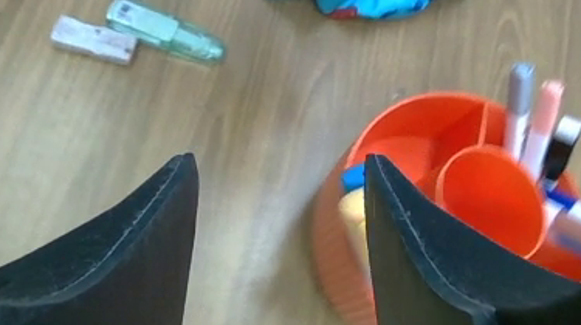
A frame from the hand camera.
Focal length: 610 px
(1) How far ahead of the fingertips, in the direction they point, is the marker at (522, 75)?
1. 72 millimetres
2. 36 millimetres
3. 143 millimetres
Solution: 3
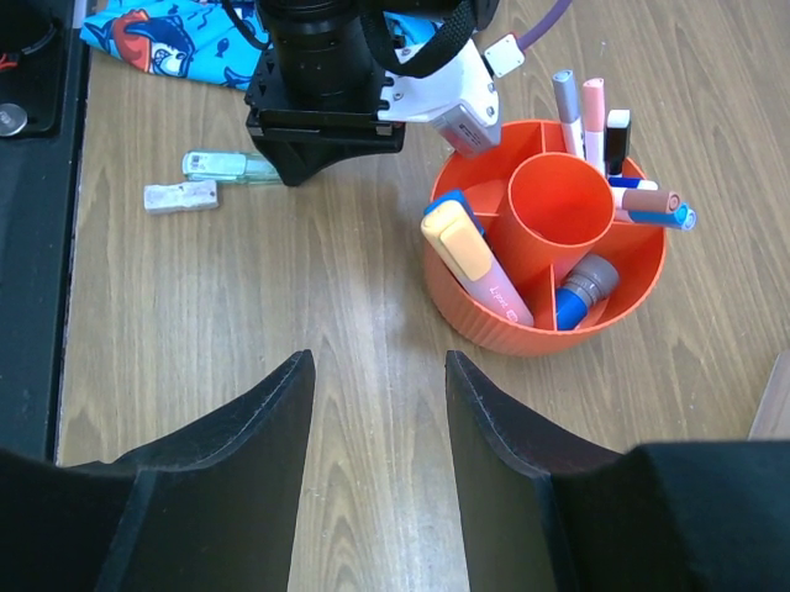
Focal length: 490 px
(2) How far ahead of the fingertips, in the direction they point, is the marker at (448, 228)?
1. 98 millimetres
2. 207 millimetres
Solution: 1
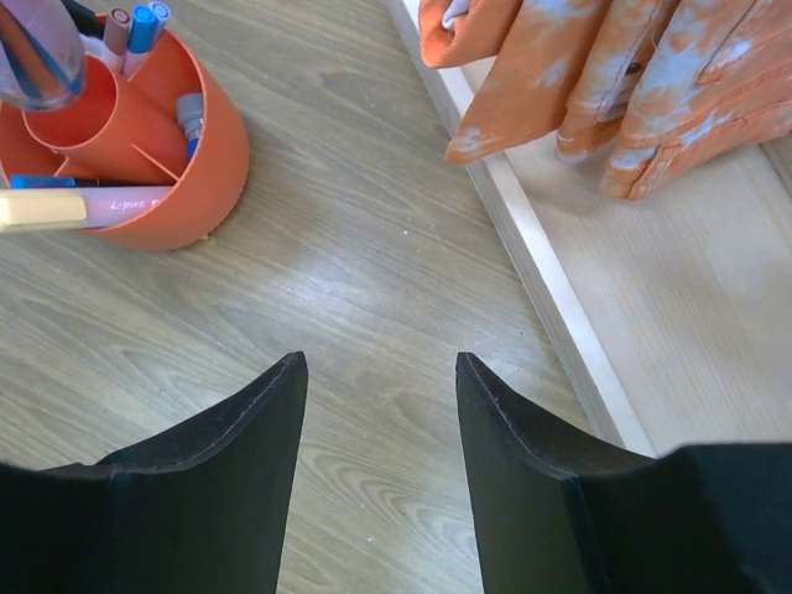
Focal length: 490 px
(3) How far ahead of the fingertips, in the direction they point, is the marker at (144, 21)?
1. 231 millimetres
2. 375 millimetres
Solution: 1
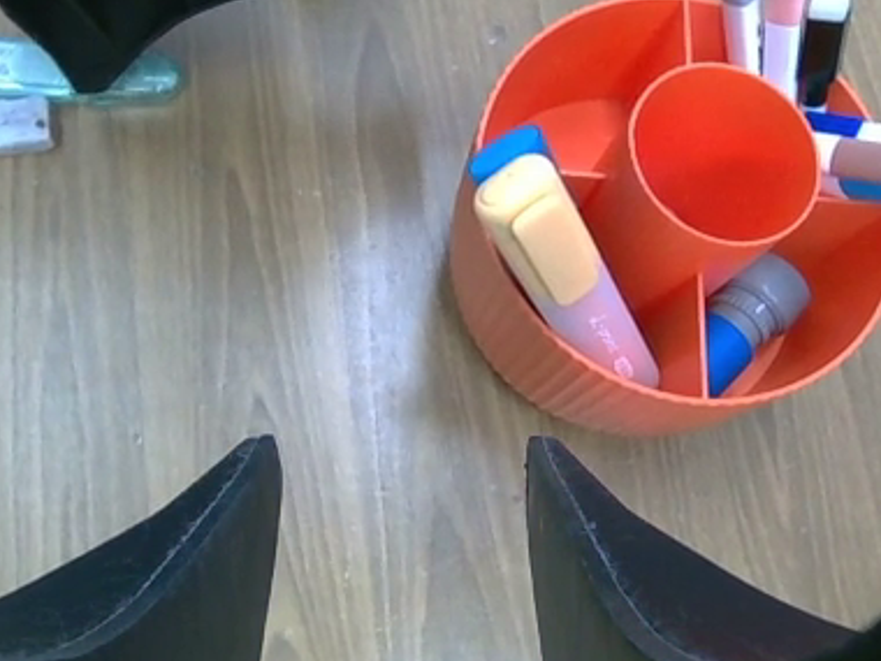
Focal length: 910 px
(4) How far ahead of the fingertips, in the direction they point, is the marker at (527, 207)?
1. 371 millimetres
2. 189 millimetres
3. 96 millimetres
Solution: 3
